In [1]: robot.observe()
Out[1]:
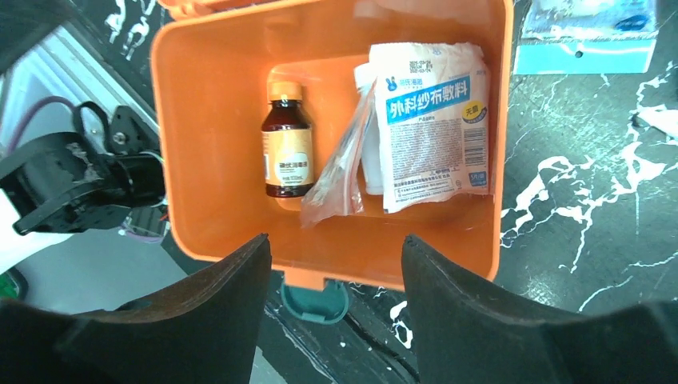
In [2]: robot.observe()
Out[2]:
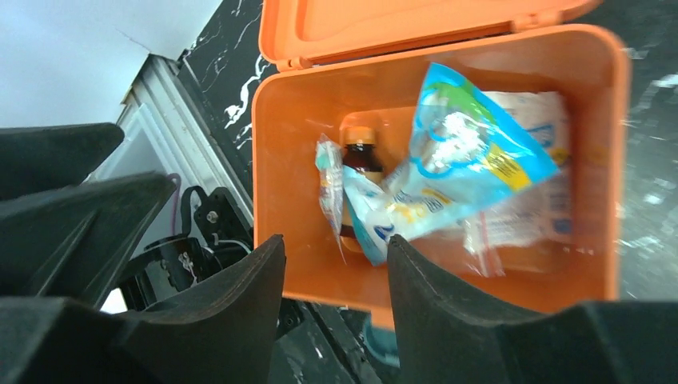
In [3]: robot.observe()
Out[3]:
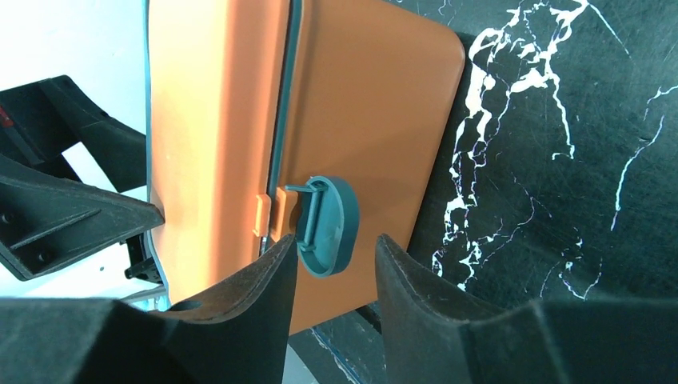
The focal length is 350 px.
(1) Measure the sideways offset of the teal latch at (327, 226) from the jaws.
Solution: left: 0.4 cm
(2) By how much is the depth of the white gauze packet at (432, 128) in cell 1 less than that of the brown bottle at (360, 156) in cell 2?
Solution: 6.8 cm
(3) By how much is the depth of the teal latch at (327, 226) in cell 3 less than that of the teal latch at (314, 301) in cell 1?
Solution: 6.7 cm
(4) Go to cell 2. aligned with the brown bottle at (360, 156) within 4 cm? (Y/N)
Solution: N
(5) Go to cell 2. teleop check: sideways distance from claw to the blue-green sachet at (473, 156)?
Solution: right: 8.3 cm
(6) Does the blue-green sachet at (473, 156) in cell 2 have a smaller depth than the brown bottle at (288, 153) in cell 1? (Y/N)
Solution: Y
